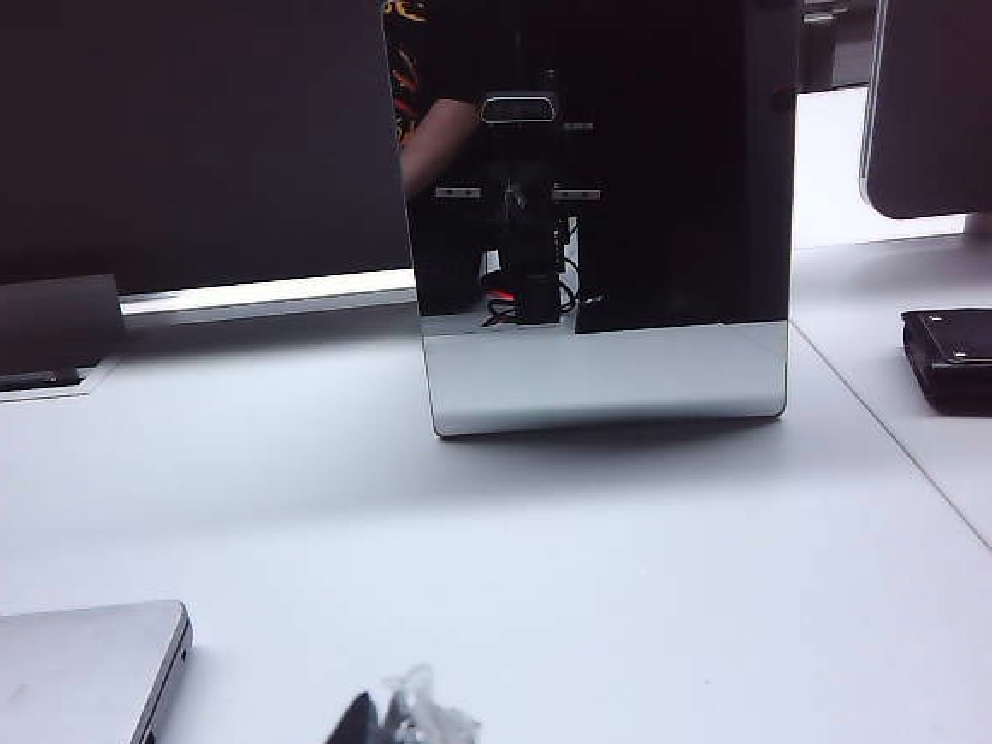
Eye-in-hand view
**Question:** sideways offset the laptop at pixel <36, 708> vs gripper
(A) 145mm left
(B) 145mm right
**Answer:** A

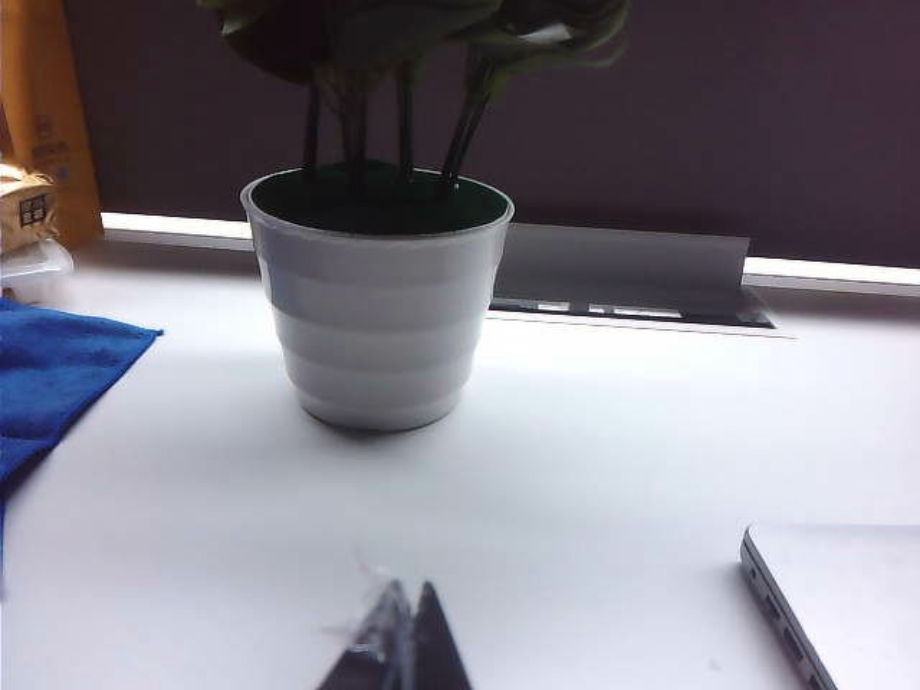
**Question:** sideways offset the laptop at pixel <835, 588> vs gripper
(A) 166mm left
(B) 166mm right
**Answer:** B

